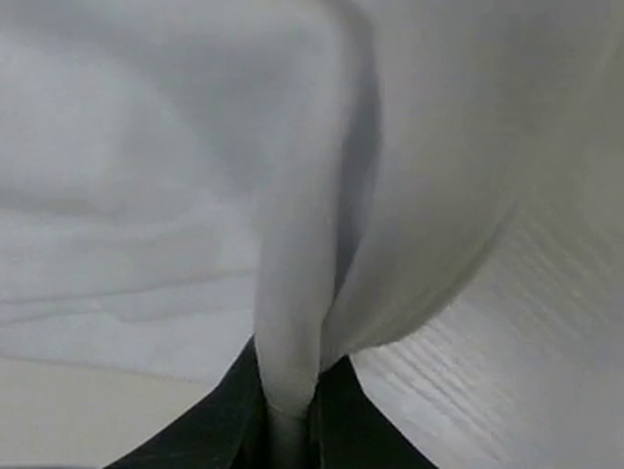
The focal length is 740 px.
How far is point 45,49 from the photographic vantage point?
0.524 feet

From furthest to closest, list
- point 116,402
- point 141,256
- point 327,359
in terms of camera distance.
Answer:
1. point 116,402
2. point 141,256
3. point 327,359

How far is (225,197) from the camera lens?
0.170 meters

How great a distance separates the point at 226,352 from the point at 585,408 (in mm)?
98

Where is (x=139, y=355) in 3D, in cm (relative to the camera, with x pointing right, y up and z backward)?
(-4.6, -3.2, -19.5)

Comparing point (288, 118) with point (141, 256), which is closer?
point (288, 118)

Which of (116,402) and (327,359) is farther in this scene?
(116,402)

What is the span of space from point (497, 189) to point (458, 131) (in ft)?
0.059

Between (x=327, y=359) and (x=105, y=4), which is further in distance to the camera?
(x=105, y=4)

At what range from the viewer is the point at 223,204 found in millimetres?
170

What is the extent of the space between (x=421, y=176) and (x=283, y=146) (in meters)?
0.031

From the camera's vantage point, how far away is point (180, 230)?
17.4cm

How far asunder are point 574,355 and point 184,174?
10.9cm

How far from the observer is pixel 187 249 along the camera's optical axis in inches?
6.93

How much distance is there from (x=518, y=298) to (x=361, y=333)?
44mm

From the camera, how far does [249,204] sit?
169 millimetres

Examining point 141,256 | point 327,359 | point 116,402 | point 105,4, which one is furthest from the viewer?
point 116,402

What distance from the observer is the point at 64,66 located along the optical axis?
0.161 metres

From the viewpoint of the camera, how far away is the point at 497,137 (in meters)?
0.157

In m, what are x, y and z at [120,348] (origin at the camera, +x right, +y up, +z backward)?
(-0.051, -0.030, -0.194)

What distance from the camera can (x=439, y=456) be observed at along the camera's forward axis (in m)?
0.208

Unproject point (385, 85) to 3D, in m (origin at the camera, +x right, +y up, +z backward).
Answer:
(0.015, 0.031, -0.151)
